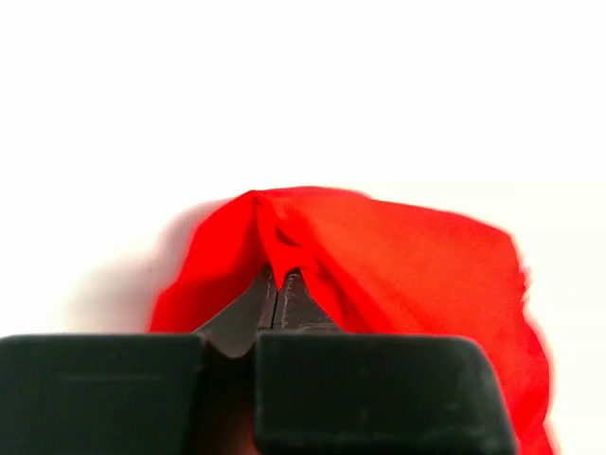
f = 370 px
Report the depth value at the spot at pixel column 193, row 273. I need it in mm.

166

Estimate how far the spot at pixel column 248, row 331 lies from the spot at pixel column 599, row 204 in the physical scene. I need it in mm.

360

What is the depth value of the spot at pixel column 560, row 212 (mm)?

295

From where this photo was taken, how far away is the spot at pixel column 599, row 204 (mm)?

315

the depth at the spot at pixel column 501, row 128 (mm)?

261

